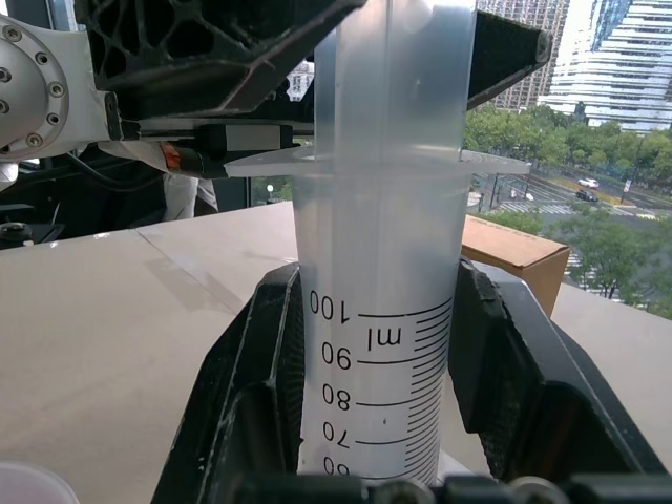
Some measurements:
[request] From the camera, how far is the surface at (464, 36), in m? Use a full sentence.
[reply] From where the picture was taken, the surface at (464, 36) is about 0.071 m away.
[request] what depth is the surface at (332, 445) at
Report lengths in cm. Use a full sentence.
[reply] Along the camera's viewing axis, the surface at (332, 445) is 9.2 cm out.
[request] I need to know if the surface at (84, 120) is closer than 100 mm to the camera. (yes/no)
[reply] no
